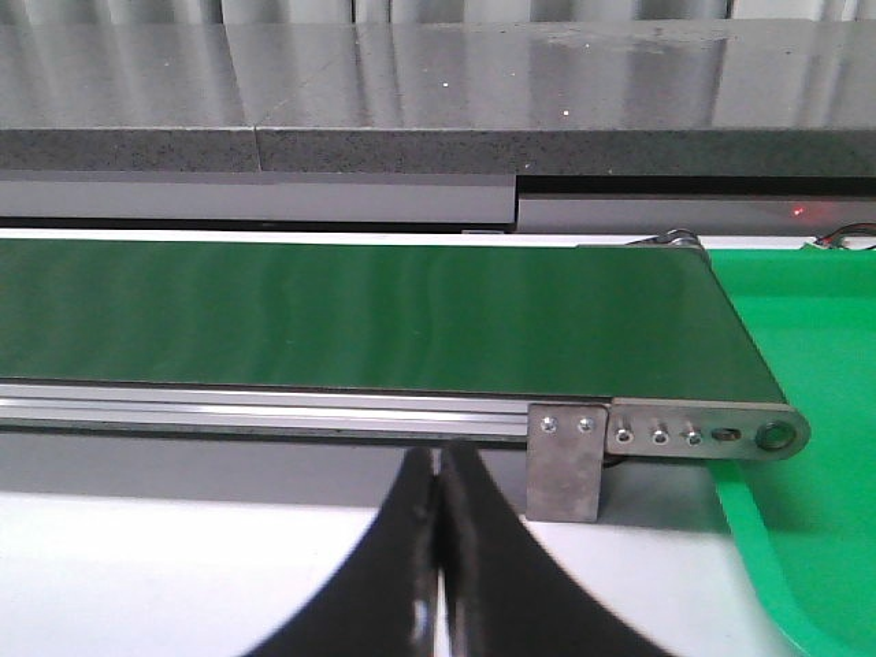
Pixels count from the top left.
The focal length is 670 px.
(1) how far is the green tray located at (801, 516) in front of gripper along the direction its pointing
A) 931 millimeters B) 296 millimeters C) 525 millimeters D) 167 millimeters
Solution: D) 167 millimeters
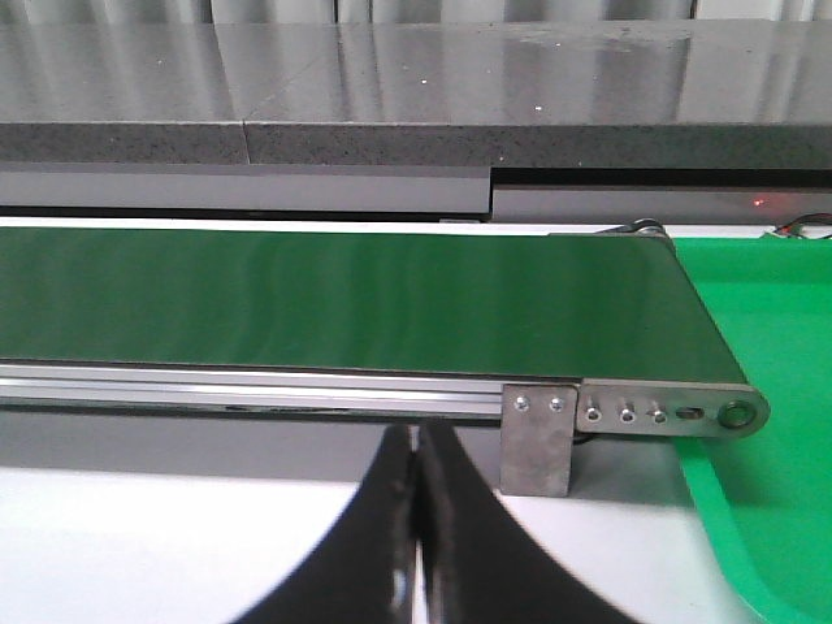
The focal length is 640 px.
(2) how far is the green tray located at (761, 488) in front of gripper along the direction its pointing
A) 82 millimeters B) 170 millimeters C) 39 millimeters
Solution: B) 170 millimeters
